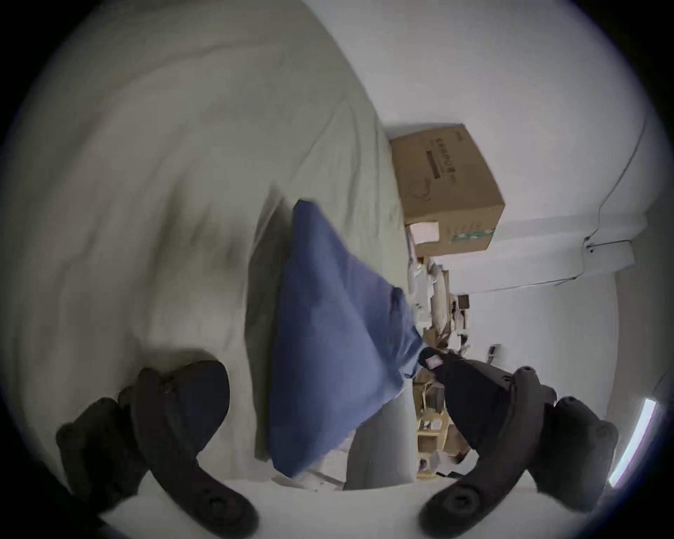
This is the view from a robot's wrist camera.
Judging from the image, how far is the spot at pixel (219, 346) from the spot at pixel (407, 182)? Give it in centimeters. Answer: around 101.6 cm
in the picture how much farther away the spot at pixel (378, 177) is than the spot at pixel (219, 346)
Give it in centimeters. Answer: around 37.3 cm
The spot at pixel (208, 303) is how far from the camera? Give it in centimeters. Answer: around 8.1 cm
Let me know the depth of the spot at pixel (358, 133). Give it in centimeters. Answer: around 36.3 cm
depth check: the spot at pixel (502, 306) beyond the spot at pixel (288, 172)? Answer yes or no. Answer: yes
What distance separates the spot at pixel (502, 306) from the spot at pixel (378, 177)? Give it in centimeters. Answer: around 297.9 cm
The spot at pixel (407, 182) — depth? Give it in centimeters. Answer: around 88.8 cm
